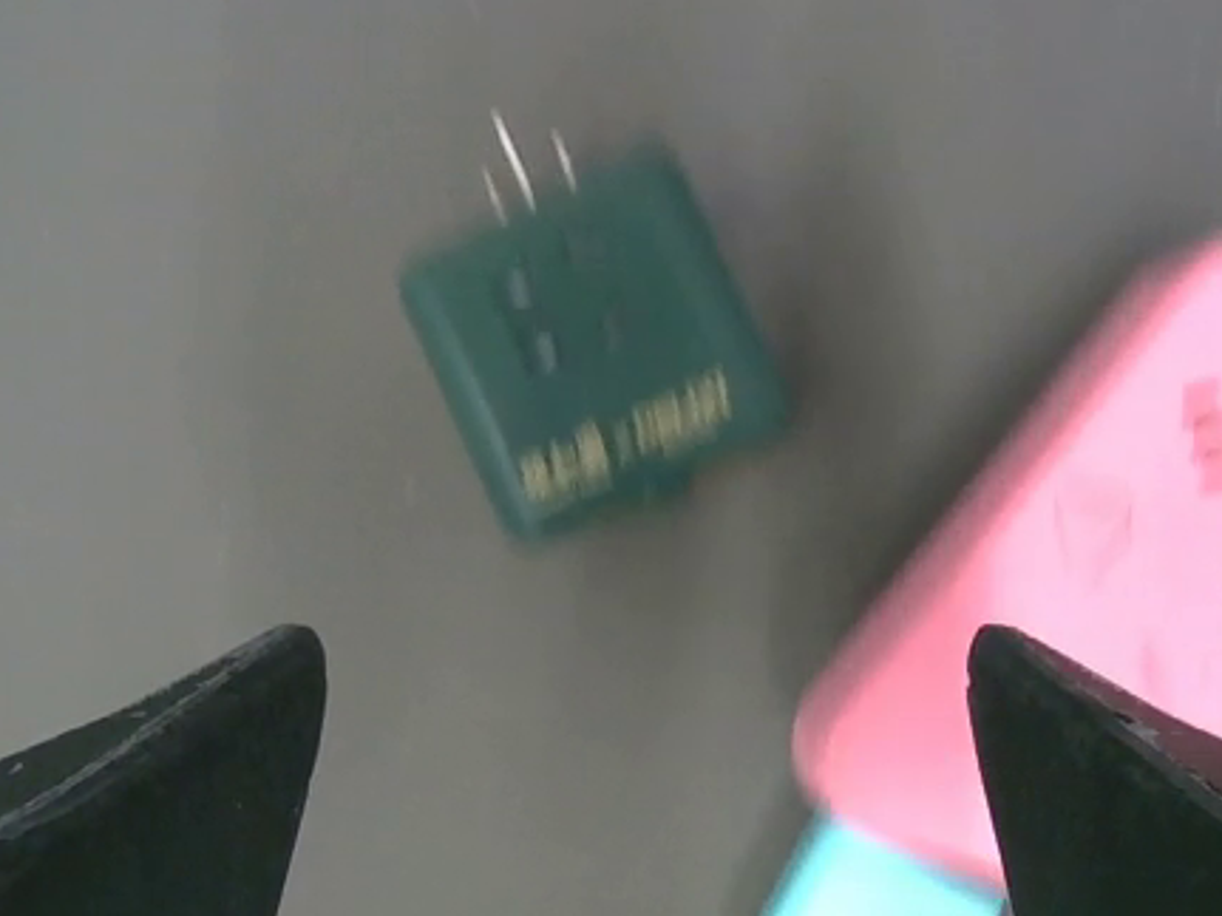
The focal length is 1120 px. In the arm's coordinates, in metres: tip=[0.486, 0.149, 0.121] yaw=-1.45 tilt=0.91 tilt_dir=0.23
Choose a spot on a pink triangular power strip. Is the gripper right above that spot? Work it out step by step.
Pink triangular power strip: at (1178, 526)
Spot straight below the gripper: (707, 602)
Offset right in the image ≈ 0.090 m
Offset up in the image ≈ 0.017 m
Image right, in the arm's axes = (cos(yaw), sin(yaw)) = (cos(-1.45), sin(-1.45)) = (0.121, -0.993)
Image up, in the arm's axes = (-sin(yaw), cos(yaw)) = (0.993, 0.121)
Move = offset right × image right + offset up × image up = 0.090 × (0.121, -0.993) + 0.017 × (0.993, 0.121) = (0.028, -0.087) m
New position = tip + move = (0.486, 0.149) + (0.028, -0.087) = (0.514, 0.062) m
Distance to move = √(0.028² + (-0.087)²) = 0.091 m
Lined up (within 0.02 m)? 0.091 ≥ 0.02, so no
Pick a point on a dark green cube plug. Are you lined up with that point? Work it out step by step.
Dark green cube plug: at (599, 355)
Spot straight below the gripper: (707, 602)
Offset right in the image ≈ -0.015 m
Offset up in the image ≈ 0.047 m
Image right, in the arm's axes = (cos(yaw), sin(yaw)) = (cos(-1.45), sin(-1.45)) = (0.121, -0.993)
Image up, in the arm's axes = (-sin(yaw), cos(yaw)) = (0.993, 0.121)
Move = offset right × image right + offset up × image up = -0.015 × (0.121, -0.993) + 0.047 × (0.993, 0.121) = (0.045, 0.021) m
New position = tip + move = (0.486, 0.149) + (0.045, 0.021) = (0.531, 0.170) m
Distance to move = √(0.045² + 0.021²) = 0.050 m
Lined up (within 0.02 m)? 0.050 ≥ 0.02, so no
